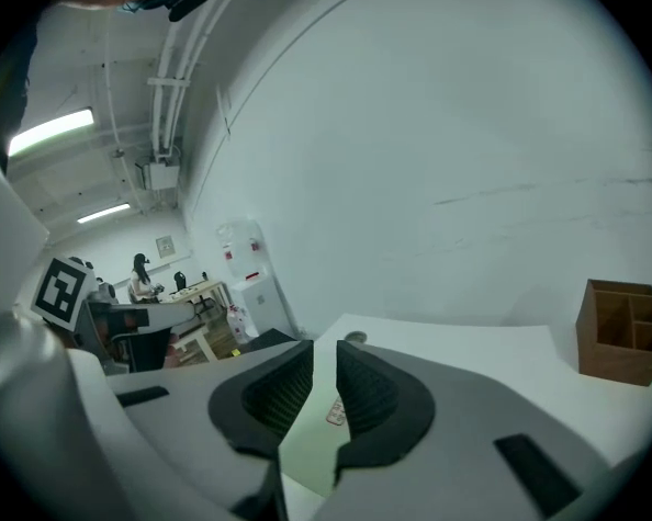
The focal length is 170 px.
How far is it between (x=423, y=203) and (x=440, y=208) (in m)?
0.06

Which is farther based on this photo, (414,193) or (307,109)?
(307,109)

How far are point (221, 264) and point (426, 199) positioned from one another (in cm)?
266.9

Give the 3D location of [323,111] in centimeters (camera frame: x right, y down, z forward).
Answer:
(-0.7, -64.8, 57.2)

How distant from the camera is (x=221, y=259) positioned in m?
2.20

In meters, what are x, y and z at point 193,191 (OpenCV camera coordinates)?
(-2.260, -1.183, 2.244)

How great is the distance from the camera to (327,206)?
746 millimetres

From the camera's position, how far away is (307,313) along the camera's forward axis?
1.16 meters

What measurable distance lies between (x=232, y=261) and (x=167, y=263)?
4684 millimetres

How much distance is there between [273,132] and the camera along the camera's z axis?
0.78 metres

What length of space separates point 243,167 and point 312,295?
1081mm

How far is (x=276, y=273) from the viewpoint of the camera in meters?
1.25

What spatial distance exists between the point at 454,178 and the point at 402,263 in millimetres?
354

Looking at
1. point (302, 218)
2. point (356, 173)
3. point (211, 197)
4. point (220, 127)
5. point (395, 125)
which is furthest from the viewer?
point (211, 197)

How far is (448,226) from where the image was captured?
472mm

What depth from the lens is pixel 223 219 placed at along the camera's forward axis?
1648mm

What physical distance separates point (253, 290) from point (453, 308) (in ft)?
3.88

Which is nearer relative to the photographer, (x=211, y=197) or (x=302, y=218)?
(x=302, y=218)

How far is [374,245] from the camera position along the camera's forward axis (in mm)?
668

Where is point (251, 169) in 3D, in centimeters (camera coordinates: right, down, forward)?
(-51.8, -64.2, 101.5)

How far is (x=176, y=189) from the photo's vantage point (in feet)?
10.06

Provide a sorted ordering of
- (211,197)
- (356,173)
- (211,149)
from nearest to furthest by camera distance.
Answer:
1. (356,173)
2. (211,149)
3. (211,197)

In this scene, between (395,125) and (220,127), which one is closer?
(395,125)
